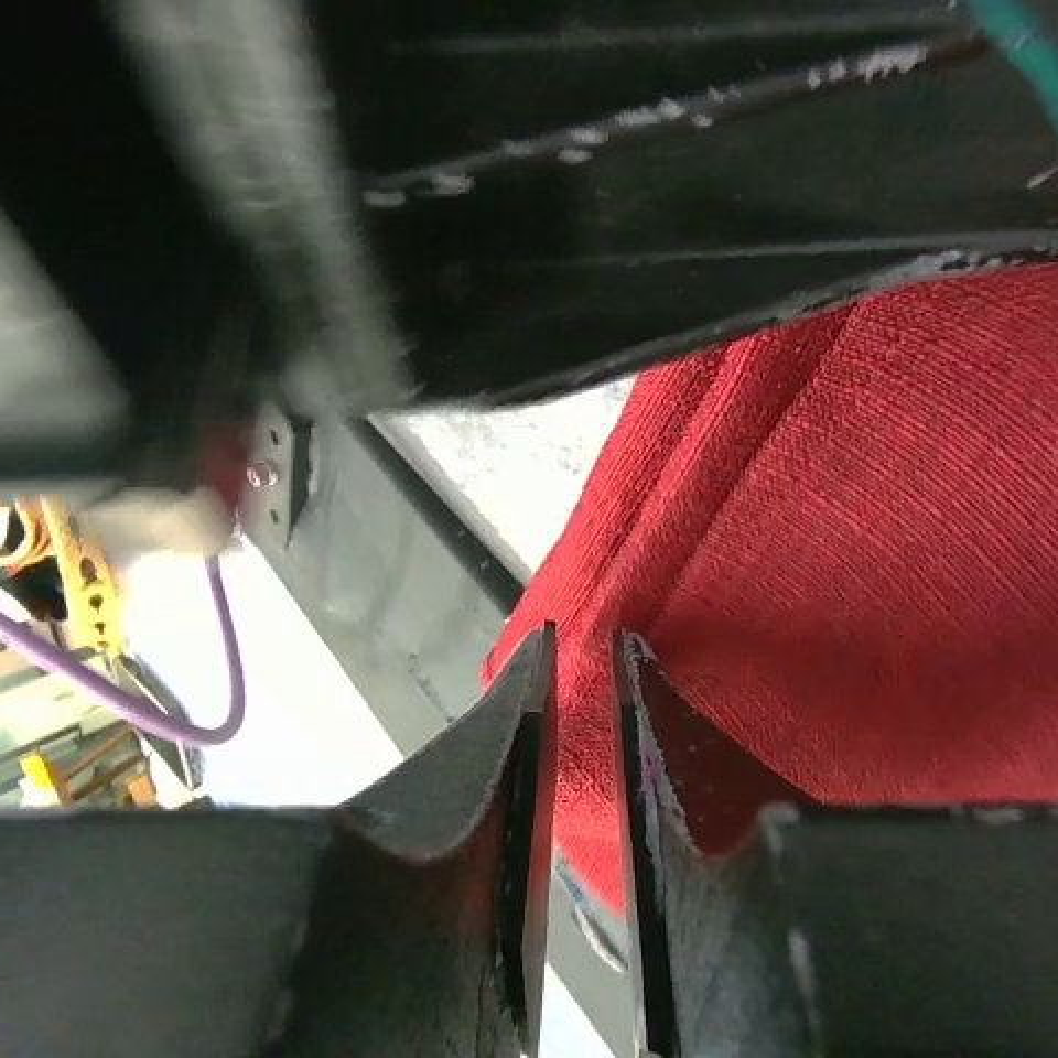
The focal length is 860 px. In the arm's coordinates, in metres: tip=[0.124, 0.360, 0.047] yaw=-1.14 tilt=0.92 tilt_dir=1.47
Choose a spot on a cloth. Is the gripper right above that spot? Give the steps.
Cloth: at (944, 538)
Spot straight below the gripper: (633, 626)
Offset right in the picture ≈ 0.048 m
Offset up in the picture ≈ 0.031 m
Picture right, in the arm's axes = (cos(yaw), sin(yaw)) = (cos(-1.14), sin(-1.14)) = (0.418, -0.909)
Picture up, in the arm's axes = (-sin(yaw), cos(yaw)) = (0.909, 0.418)
Move = offset right * picture right + offset up * picture up = 0.048 * (0.418, -0.909) + 0.031 * (0.909, 0.418) = (0.048, -0.031) m
Goal = tip + move = (0.124, 0.360) + (0.048, -0.031) = (0.172, 0.329) m
Length of the move = sqrt(0.048^2 + (-0.031)^2) = 0.057 m
Lined up (within 0.02 m)? 0.057 >= 0.02, so no
